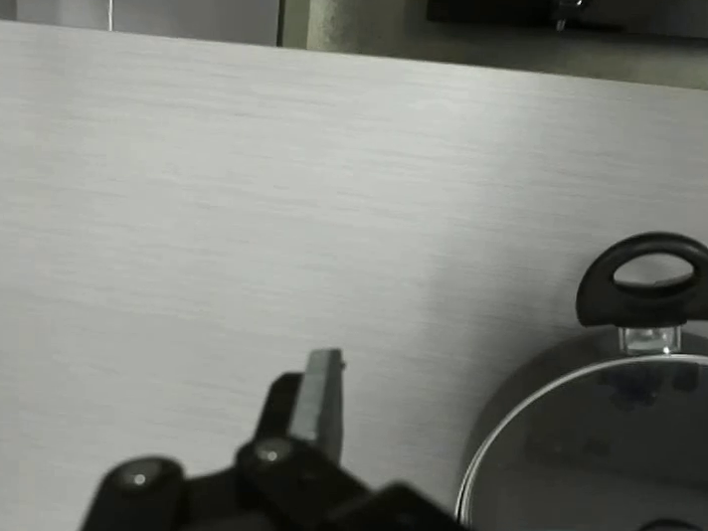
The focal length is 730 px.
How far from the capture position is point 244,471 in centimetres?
11.3

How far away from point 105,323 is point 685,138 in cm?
46.2

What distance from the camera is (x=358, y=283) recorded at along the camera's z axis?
0.55 meters

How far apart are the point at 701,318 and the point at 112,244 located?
0.43 metres

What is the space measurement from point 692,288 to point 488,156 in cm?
17.0

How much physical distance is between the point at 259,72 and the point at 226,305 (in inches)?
7.04

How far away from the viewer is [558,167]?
0.50 m

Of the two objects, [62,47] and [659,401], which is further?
[62,47]

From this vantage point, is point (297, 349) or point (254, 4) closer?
point (297, 349)

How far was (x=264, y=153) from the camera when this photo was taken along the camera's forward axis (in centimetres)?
55.3

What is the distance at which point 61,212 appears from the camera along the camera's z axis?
60.0 cm

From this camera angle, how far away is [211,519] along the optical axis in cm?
11.1

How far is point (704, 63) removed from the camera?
138.1 cm

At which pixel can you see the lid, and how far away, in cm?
[611,452], 47.8 cm

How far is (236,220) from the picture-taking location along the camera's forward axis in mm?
566

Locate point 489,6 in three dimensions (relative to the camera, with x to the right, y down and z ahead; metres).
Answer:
(0.264, -0.501, 1.419)

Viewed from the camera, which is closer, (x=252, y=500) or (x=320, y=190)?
(x=252, y=500)

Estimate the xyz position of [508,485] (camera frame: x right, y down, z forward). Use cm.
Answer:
(10.6, 15.1, 48.7)
